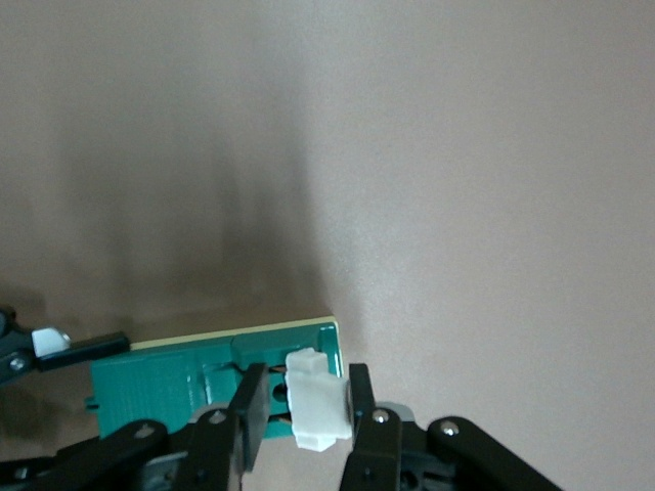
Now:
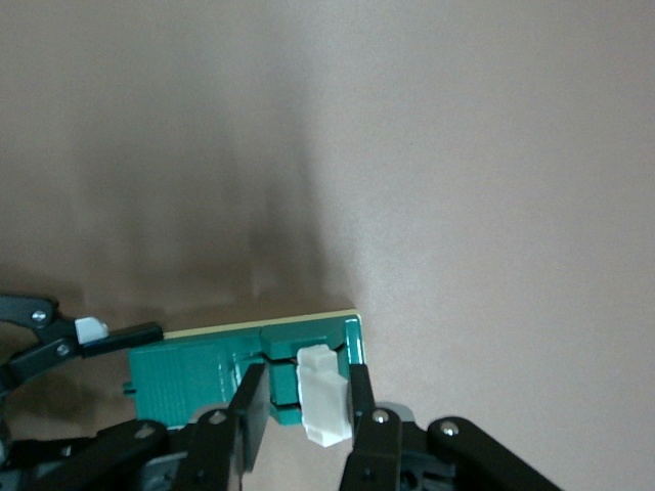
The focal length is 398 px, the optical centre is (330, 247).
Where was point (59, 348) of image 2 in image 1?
[13, 362]
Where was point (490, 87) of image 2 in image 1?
[469, 88]
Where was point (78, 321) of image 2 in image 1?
[35, 333]
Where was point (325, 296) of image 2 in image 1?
[302, 303]
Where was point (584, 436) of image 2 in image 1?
[569, 443]
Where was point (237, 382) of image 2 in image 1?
[209, 393]
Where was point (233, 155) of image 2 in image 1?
[205, 158]
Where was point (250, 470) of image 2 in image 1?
on the gripper
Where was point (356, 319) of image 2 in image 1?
[333, 327]
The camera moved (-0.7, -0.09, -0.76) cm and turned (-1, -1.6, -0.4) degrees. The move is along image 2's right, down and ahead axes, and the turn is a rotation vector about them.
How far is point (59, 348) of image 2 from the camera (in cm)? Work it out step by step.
Same point in image 1: (13, 362)
Lens distortion: small
Without the rotation = (13, 362) rotated by (1, 1.6, 0.4) degrees = (31, 350)
Parallax in x = 31 - 59 = -28 px
Pixels from centre = 31 - 330 = -299 px
Depth = (focal length * move right - pixels from centre * move ahead) / parallax = (398 * (-0.7) - (-299) * (-0.76)) / (-28) = (-278.6 - 227.24) / (-28) = -505.84 / (-28) = 18.1 cm
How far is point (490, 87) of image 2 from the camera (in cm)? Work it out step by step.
Same point in image 1: (469, 88)
Lens distortion: small
Without the rotation = (469, 88) rotated by (1, 1.6, 0.4) degrees = (484, 79)
Parallax in y = 79 - 87 = -8 px, too small to triangulate
Estimated depth ~ 23.1 cm
